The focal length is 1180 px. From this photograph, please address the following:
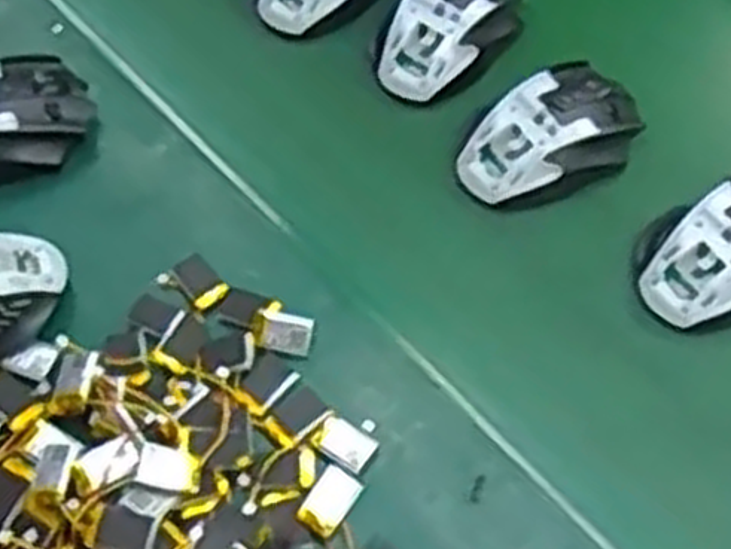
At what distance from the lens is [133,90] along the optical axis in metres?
0.75

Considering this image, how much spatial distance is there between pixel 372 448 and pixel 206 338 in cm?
11.2

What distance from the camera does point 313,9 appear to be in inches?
30.14

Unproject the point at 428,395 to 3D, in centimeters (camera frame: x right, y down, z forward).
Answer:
(3.4, 6.5, 64.8)

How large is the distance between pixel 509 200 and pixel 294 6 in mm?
197

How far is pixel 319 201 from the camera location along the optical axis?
741mm

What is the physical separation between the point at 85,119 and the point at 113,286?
11.7 cm

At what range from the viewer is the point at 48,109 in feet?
2.33

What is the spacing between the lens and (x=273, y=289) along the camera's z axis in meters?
0.67

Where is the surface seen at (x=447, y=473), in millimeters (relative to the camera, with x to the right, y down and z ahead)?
(43, 103, 623)

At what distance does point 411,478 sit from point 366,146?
22.7 centimetres

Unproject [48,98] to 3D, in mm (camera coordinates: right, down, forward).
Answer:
(-191, -106, 712)

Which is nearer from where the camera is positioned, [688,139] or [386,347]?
[386,347]

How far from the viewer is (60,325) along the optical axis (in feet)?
2.18

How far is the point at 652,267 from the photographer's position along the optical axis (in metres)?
0.67

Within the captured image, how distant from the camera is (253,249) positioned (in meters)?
0.68

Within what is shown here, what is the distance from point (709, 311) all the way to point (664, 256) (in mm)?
39

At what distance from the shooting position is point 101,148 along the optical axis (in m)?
0.73

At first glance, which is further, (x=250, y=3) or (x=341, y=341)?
(x=250, y=3)

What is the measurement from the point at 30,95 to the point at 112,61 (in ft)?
0.25

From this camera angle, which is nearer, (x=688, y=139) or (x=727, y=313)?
(x=727, y=313)
